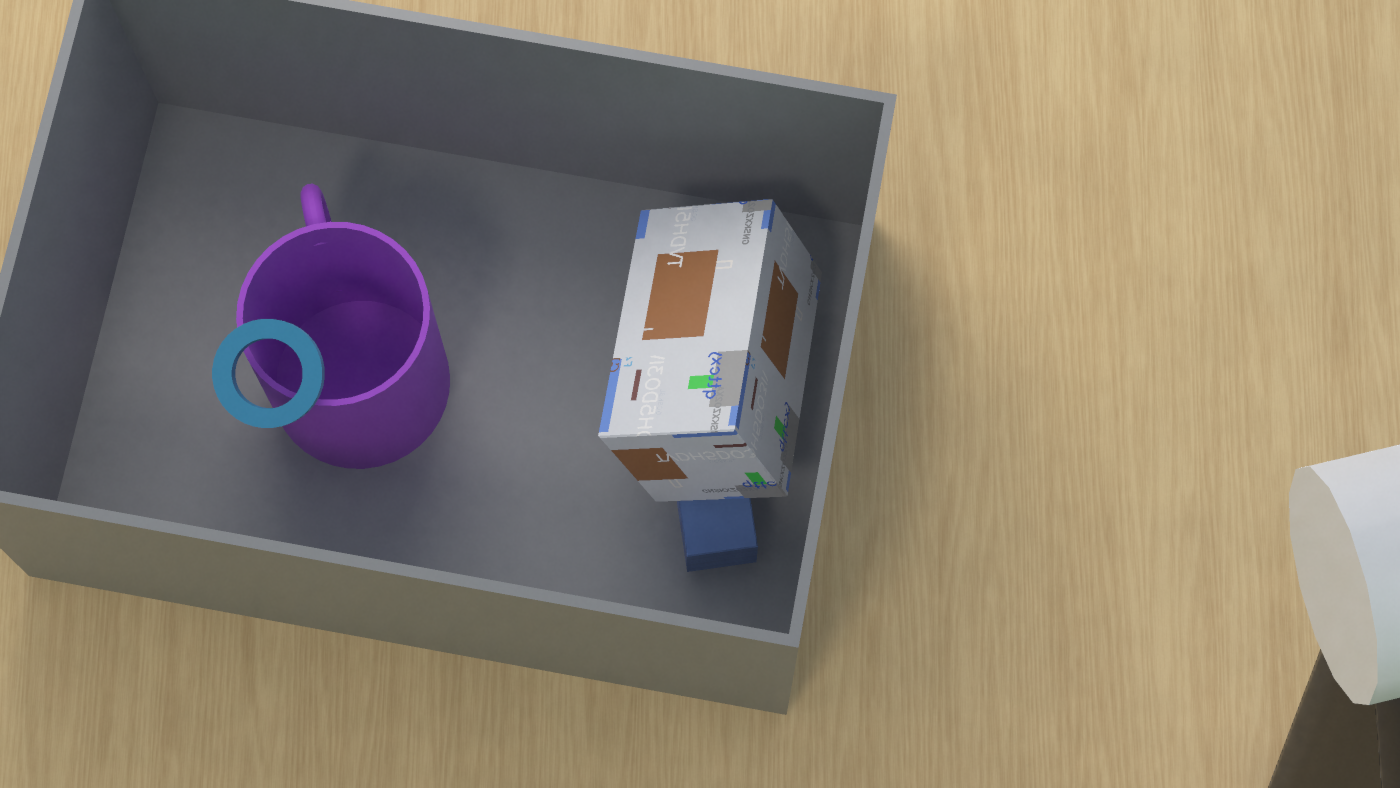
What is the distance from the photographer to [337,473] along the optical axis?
142.7cm

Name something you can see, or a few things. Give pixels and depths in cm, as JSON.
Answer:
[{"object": "mug", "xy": [354, 338], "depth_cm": 144.2}, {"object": "block", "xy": [717, 533], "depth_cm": 138.3}]

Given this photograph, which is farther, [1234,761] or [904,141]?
[904,141]

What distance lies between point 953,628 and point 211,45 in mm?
460

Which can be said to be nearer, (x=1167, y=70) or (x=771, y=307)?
(x=771, y=307)

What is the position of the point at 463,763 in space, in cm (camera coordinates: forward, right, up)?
(139.0, -11.5, -17.9)

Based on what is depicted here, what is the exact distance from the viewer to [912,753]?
139.1 cm

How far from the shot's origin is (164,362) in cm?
144.3

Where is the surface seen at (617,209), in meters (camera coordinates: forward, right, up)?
(1.466, -0.042, 0.094)

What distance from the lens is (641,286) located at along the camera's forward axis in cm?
137.0

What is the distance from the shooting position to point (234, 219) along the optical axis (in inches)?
57.64

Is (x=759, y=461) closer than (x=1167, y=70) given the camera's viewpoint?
Yes

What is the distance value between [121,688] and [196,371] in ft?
0.536

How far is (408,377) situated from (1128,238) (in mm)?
386

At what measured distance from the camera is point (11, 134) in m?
1.480

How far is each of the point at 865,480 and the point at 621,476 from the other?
4.79 inches

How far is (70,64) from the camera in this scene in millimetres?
1313

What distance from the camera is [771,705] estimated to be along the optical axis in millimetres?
1379
